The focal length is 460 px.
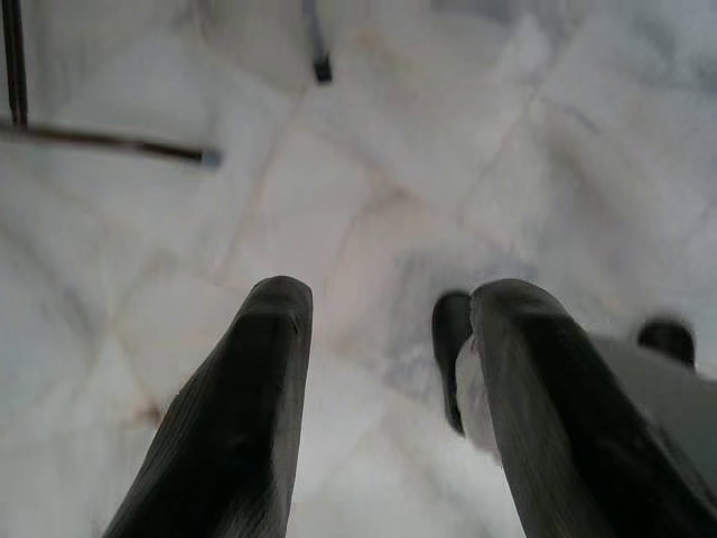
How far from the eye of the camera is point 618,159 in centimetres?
61.2

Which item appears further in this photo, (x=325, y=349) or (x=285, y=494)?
(x=325, y=349)

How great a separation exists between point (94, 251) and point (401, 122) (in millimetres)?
502

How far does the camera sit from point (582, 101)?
2.013 ft

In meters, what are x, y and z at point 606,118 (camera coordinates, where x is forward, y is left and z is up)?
(0.612, -0.328, 0.207)

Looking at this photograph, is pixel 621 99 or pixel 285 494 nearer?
pixel 285 494

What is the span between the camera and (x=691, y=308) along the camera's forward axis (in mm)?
608

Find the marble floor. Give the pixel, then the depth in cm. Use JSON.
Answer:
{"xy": [370, 146], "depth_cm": 63.4}

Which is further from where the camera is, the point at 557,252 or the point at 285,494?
the point at 557,252

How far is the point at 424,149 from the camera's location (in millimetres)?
629

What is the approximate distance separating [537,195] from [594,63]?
194 millimetres

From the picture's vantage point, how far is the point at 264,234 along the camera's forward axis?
0.652 metres

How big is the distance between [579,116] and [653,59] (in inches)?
4.73

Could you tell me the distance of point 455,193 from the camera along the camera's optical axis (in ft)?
2.056

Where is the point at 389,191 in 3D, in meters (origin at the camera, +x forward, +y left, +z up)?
(0.633, -0.033, 0.110)

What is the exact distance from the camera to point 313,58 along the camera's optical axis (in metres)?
0.623

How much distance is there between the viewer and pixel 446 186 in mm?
627

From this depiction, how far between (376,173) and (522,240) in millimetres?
222
